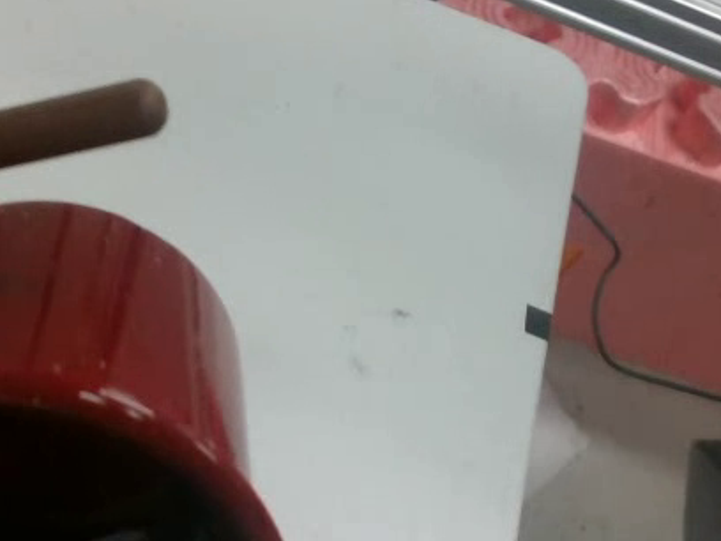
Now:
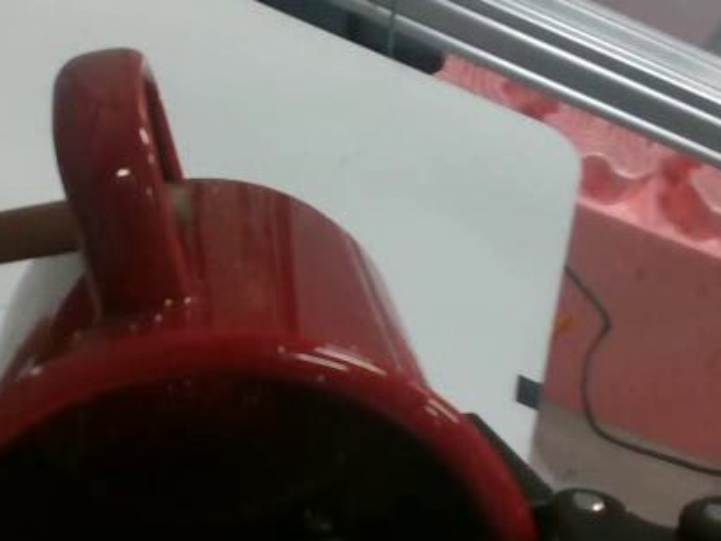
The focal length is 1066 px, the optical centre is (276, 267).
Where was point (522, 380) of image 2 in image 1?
[531, 311]
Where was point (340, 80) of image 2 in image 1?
[337, 7]
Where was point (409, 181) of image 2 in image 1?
[411, 109]
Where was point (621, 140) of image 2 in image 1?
[628, 65]
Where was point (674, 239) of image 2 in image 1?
[683, 166]
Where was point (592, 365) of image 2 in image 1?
[602, 297]
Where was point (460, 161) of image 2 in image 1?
[463, 87]
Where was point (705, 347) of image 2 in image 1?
[717, 275]
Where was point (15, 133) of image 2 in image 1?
[1, 71]
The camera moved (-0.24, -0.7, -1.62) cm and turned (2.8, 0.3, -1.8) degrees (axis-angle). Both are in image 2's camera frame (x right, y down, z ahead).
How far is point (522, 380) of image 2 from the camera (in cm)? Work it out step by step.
In image 1: (531, 311)
Lens distortion: small
Without the rotation = (531, 311) rotated by (-2.8, -0.3, 1.8) degrees = (524, 371)
Parallax in y = 371 − 380 = -9 px, too small to triangulate
Depth ≈ 57.0 cm
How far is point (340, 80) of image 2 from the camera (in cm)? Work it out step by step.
In image 1: (337, 7)
Lens distortion: small
Without the rotation = (337, 7) rotated by (-2.8, -0.3, 1.8) degrees = (338, 64)
Parallax in y = 64 − 80 = -16 px
Pixels from centre = 64 − 267 = -203 px
Depth = (focal length × move down − pixels from centre × move ahead) / parallax = (1066 × (-0.7) − (-203) × (-1.62)) / (-16) = (-746.2 − 328.86) / (-16) = -1075.06 / (-16) = 67.2 cm
